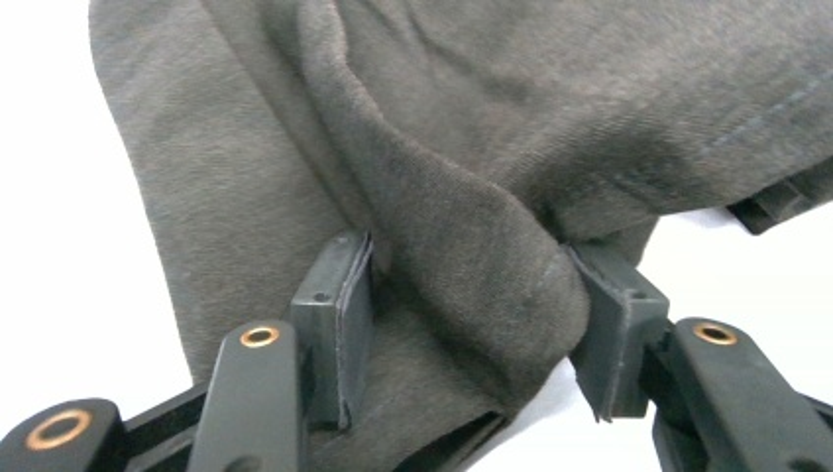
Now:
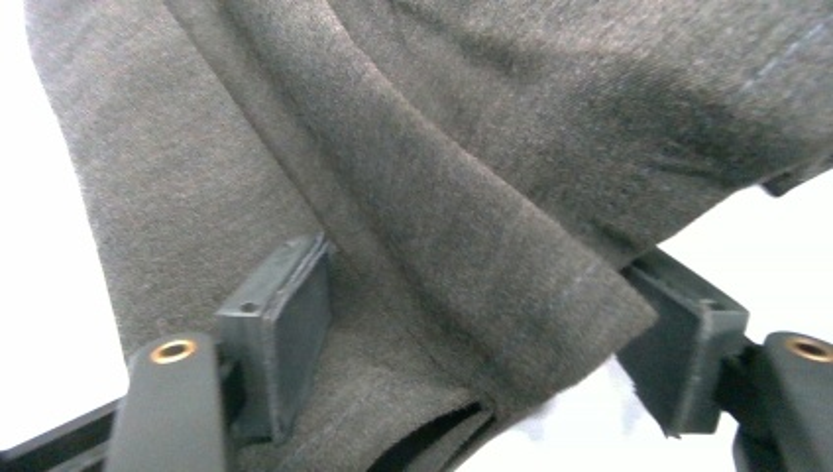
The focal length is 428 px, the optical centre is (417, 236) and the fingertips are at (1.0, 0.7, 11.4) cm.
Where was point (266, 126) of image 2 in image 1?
[304, 143]
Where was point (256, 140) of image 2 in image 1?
[293, 150]
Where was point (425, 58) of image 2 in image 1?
[451, 92]
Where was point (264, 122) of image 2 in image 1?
[303, 139]
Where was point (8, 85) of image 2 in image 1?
[66, 92]
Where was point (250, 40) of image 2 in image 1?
[295, 67]
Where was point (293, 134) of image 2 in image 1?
[328, 151]
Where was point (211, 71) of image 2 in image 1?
[254, 87]
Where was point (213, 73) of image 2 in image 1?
[256, 89]
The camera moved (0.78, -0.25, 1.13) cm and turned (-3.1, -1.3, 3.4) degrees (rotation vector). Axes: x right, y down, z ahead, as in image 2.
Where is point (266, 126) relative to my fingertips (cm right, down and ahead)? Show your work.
Same point in image 1: (304, 143)
Lens distortion: small
With the camera's turn undone = (304, 143) rotated by (3.1, 1.3, -3.4) degrees = (307, 126)
Parallax in x = 307 − 266 = 41 px
Pixels from centre = 307 − 417 = -110 px
Depth = (focal length × move right − pixels from centre × move ahead) / parallax = (428 × 0.78 − (-110) × 1.13) / 41 = (333.84 − (-124.3)) / 41 = 458.14 / 41 = 11.2 cm
Right of the camera = (x − centre x) × depth / focal length = (266 − 417) × 11.2 / 428 = -4.0 cm
Down from the camera = (y − centre y) × depth / focal length = (126 − 236) × 11.2 / 428 = -2.9 cm
From the fingertips = (right, down, depth) − fingertips = (-4.0, -2.9, 11.2) − (1.0, 0.7, 11.4) = (-5.0, -3.6, -0.2) cm
Between the fingers? no
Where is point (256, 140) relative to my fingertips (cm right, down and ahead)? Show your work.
Same point in image 1: (293, 150)
Lens distortion: small
With the camera's turn undone = (293, 150) rotated by (3.1, 1.3, -3.4) degrees = (296, 134)
Parallax in x = 296 − 256 = 40 px
Pixels from centre = 296 − 417 = -121 px
Depth = (focal length × move right − pixels from centre × move ahead) / parallax = (428 × 0.78 − (-121) × 1.13) / 40 = (333.84 − (-136.73)) / 40 = 470.57 / 40 = 11.8 cm
Right of the camera = (x − centre x) × depth / focal length = (256 − 417) × 11.8 / 428 = -4.4 cm
Down from the camera = (y − centre y) × depth / focal length = (140 − 236) × 11.8 / 428 = -2.6 cm
From the fingertips = (right, down, depth) − fingertips = (-4.4, -2.6, 11.8) − (1.0, 0.7, 11.4) = (-5.4, -3.3, 0.4) cm
Between the fingers? no
